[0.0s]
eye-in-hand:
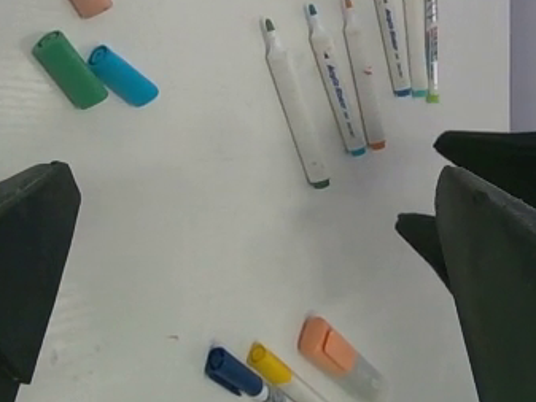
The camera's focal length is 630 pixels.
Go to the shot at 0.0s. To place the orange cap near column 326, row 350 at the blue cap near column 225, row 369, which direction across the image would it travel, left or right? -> left
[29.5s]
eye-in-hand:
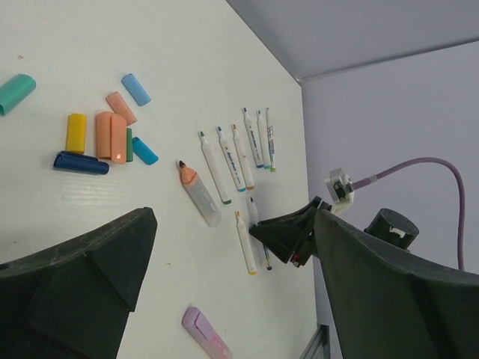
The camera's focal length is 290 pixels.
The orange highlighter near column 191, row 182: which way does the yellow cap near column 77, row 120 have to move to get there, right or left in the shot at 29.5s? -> right
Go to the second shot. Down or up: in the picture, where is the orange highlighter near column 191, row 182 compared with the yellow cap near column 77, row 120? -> down
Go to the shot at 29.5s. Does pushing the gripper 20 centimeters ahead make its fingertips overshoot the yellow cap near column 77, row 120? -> yes
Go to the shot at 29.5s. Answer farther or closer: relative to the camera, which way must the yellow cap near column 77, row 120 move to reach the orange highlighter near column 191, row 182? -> farther
